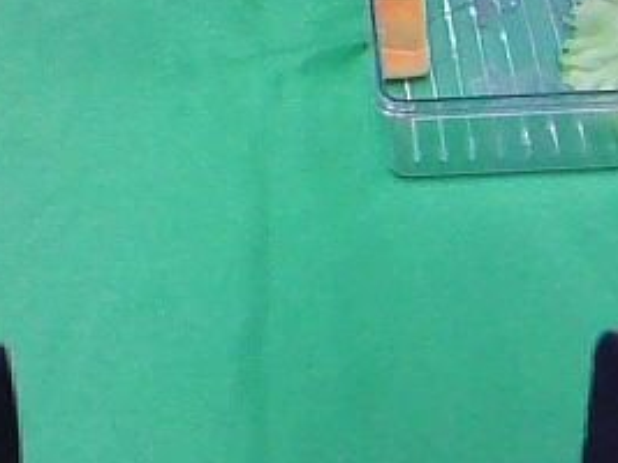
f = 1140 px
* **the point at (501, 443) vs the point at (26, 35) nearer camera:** The point at (501, 443).
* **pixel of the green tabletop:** (140, 260)
